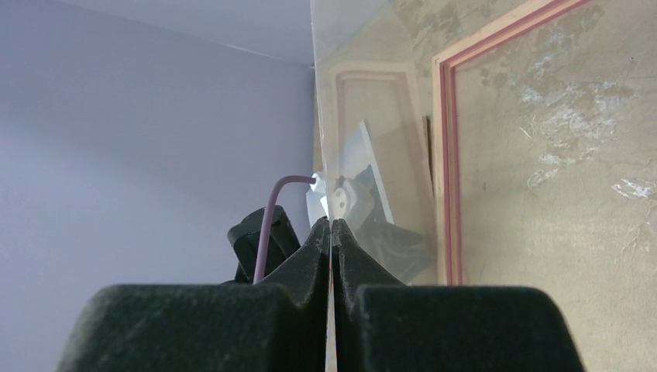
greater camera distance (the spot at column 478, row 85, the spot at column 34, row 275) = the spot at column 34, row 275
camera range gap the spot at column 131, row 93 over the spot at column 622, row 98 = 40.8 centimetres
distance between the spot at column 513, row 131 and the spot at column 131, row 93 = 70.8 centimetres
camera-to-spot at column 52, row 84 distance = 62.9 centimetres
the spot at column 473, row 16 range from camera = 41.7 centimetres
